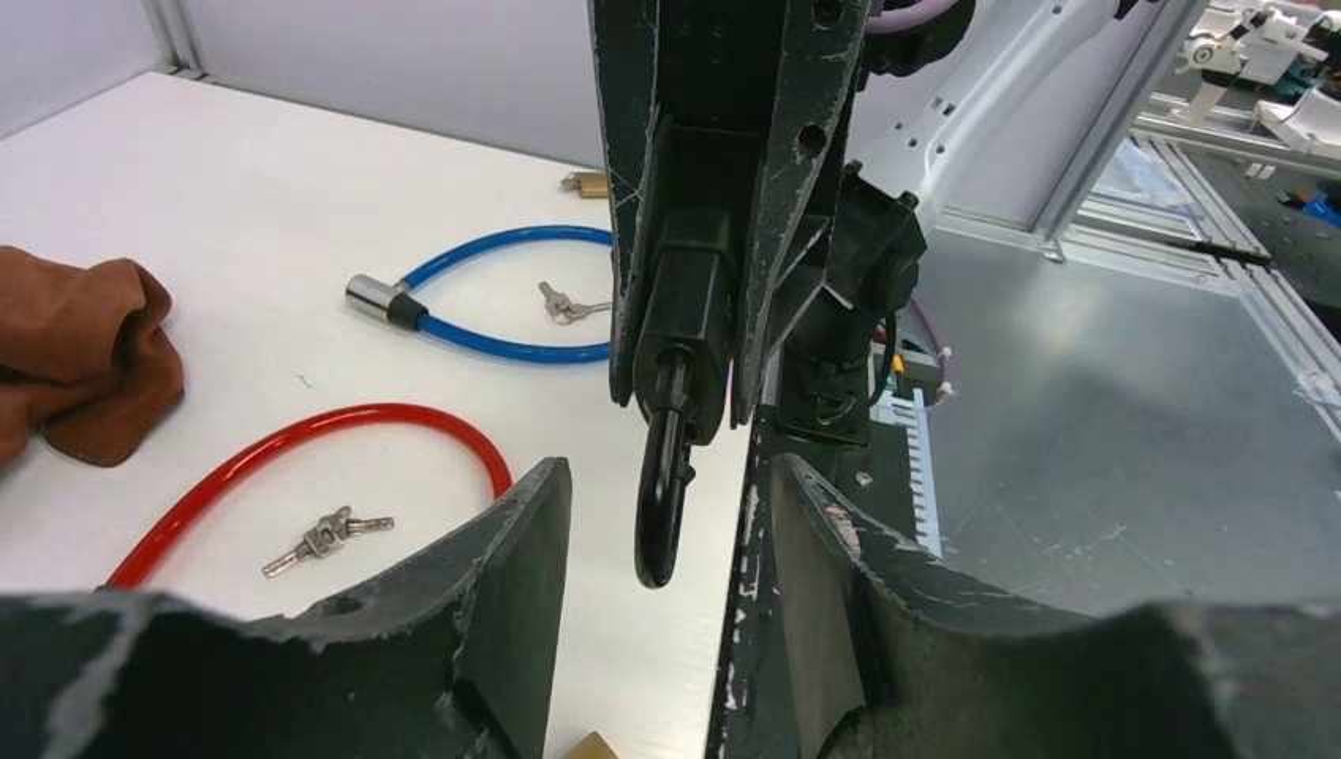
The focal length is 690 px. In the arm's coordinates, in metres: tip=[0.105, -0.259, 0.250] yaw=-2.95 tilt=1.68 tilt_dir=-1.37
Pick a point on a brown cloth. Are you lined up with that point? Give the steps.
Brown cloth: pixel (90, 362)
Going straight down, the gripper lands at: (664, 507)
Offset right in the picture ~ -0.314 m
Offset up in the picture ~ 0.195 m
Picture right, in the arm's axes = (cos(yaw), sin(yaw)) = (cos(-2.95), sin(-2.95)) = (-0.982, -0.190)
Picture up, in the arm's axes = (-sin(yaw), cos(yaw)) = (0.190, -0.982)
Move = offset right * picture right + offset up * picture up = -0.314 * (-0.982, -0.190) + 0.195 * (0.190, -0.982) = (0.345, -0.132) m
Goal = tip + move = (0.105, -0.259) + (0.345, -0.132) = (0.450, -0.391) m
Length of the move = sqrt(0.345**2 + (-0.132)**2) = 0.369 m
Lined up (within 0.02 m)? 0.369 >= 0.02, so no
